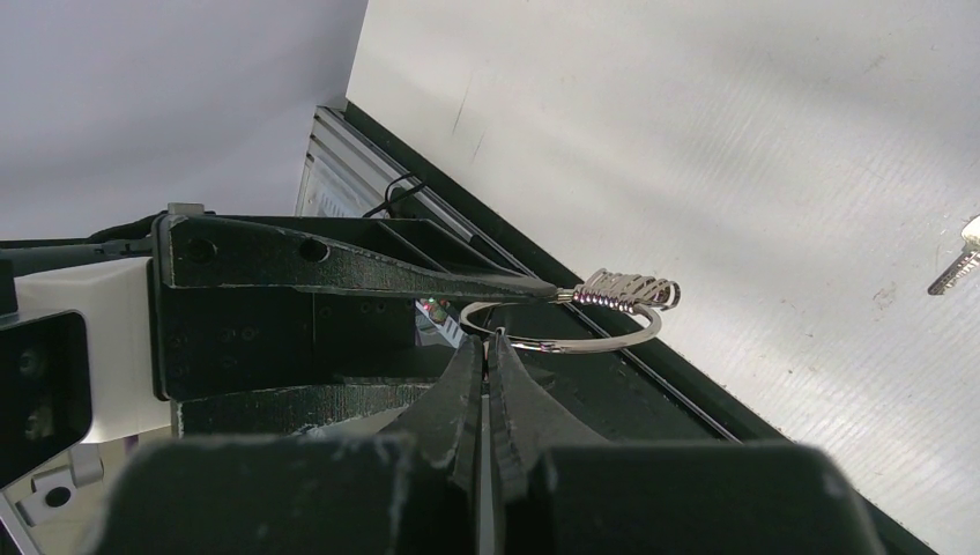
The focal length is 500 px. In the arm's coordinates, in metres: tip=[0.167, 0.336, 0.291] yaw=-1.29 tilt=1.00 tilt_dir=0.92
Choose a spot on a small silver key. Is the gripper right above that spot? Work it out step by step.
Small silver key: pixel (944, 283)
Spot straight below the gripper: (752, 267)
Gap right in the image ≈ 0.101 m
Gap up in the image ≈ -0.002 m
Image right, in the arm's axes = (cos(yaw), sin(yaw)) = (cos(-1.29), sin(-1.29)) = (0.277, -0.961)
Image up, in the arm's axes = (-sin(yaw), cos(yaw)) = (0.961, 0.277)
Move = gap right × image right + gap up × image up = 0.101 × (0.277, -0.961) + (-0.002) × (0.961, 0.277) = (0.026, -0.098) m
Goal = tip + move = (0.167, 0.336) + (0.026, -0.098) = (0.193, 0.238) m
Length of the move = √(0.026² + (-0.098)²) = 0.101 m
Lined up (within 0.02 m)? 0.101 ≥ 0.02, so no
